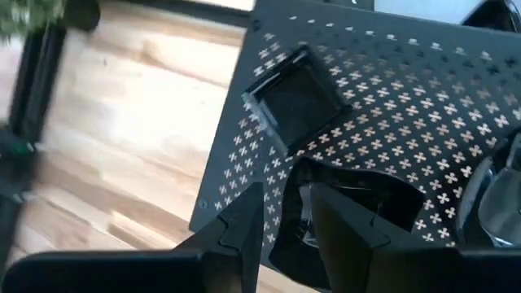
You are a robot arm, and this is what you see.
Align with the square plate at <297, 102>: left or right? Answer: right
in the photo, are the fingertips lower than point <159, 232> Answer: no
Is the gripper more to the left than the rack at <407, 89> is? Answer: yes
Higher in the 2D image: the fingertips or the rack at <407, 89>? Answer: the rack at <407, 89>
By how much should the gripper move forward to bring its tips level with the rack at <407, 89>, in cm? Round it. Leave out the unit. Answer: 11
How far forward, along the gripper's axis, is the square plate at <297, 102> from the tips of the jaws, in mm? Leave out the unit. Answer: 110
